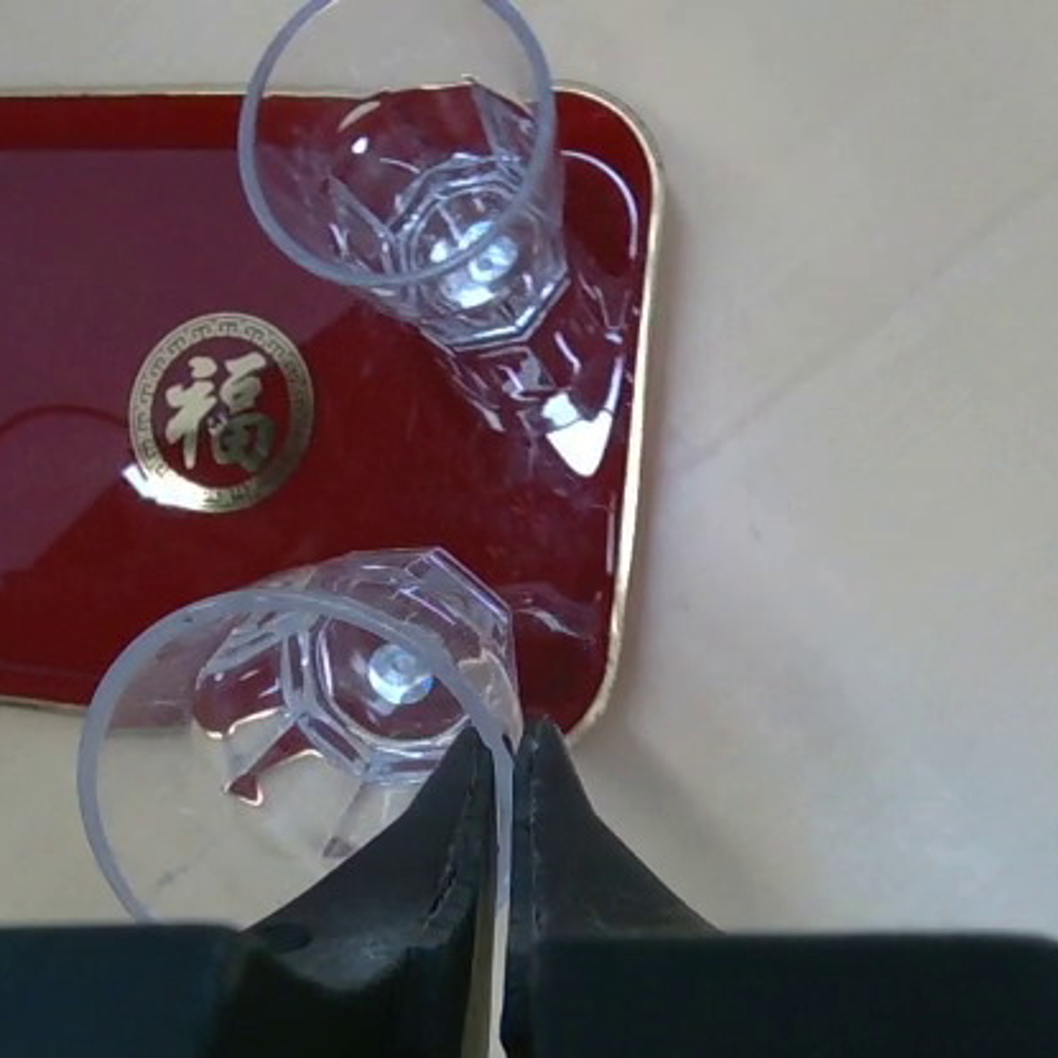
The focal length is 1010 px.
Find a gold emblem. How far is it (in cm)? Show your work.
Pixel: (217, 434)
Edges: (221, 314), (221, 511)
Span in pixels = 511 − 314 = 197 px
True span ≈ 5.4 cm
Distance = focal length × true span ÷ span in pixels = 1010 × 5.4 ÷ 197 = 27.7 cm
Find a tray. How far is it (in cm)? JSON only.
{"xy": [36, 256], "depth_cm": 28.6}
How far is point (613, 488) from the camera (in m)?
0.250
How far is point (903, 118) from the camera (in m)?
0.245
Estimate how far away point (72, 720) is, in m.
0.284
